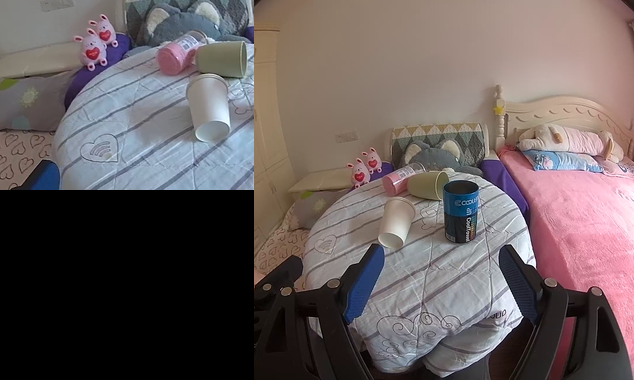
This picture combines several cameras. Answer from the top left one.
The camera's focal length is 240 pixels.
the pink cup near <176, 57> width across: 6 centimetres
measured depth of the white paper cup near <209, 108>: 35 centimetres
which farther the pink cup near <176, 57> or the striped cloth near <161, 179>: the pink cup
